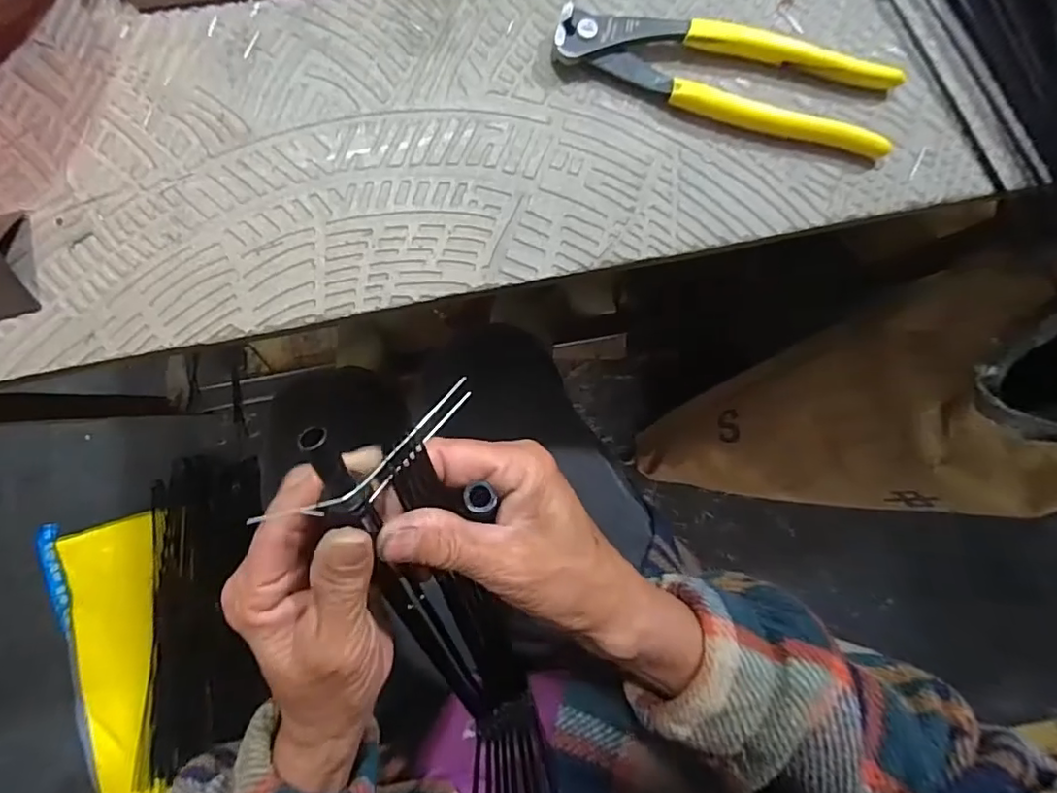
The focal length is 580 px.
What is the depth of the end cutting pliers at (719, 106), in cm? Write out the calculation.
Opposite edges: (554, 55), (894, 148)
Actual span across the line of sight ≈ 17.2 cm
Span in the image = sqrt((894 - 554)^2 + (148 - 55)^2) = 352 px
Depth = focal length * actual span / span in the image = 580 * 17.2 / 352 = 28.3 cm
